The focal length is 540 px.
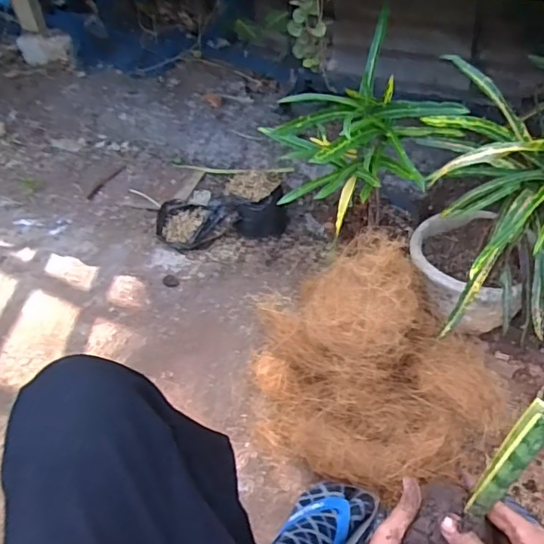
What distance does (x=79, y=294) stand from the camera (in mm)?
1099

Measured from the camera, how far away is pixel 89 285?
1.120 meters

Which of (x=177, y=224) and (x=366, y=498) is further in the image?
(x=177, y=224)

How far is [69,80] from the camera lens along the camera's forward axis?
1.701 metres

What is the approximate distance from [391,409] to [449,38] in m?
1.062

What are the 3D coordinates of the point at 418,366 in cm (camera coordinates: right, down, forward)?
(21.9, 14.1, 78.3)

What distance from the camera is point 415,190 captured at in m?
1.171

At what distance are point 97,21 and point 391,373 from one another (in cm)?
157.5

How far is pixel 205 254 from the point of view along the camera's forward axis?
1142 mm

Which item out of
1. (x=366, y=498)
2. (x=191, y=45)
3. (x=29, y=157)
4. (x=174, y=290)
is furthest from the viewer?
(x=191, y=45)

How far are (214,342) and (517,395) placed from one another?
52.9cm

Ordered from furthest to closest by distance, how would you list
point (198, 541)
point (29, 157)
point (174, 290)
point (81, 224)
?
point (29, 157)
point (81, 224)
point (174, 290)
point (198, 541)

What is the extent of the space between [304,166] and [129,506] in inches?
40.56

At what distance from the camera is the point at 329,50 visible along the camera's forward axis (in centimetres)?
144.9

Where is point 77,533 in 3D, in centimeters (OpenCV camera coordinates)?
(-12.3, 16.8, 35.8)

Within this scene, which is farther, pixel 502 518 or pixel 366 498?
pixel 366 498

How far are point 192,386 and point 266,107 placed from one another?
0.869 metres

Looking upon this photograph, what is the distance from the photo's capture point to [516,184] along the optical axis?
725 millimetres

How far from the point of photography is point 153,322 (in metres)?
1.044

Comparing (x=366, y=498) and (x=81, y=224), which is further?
(x=81, y=224)

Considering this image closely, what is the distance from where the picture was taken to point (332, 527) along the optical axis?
0.699m

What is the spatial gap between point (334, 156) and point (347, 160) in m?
0.041

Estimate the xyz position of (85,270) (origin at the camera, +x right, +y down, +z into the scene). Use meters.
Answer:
(-0.376, -0.001, 1.148)
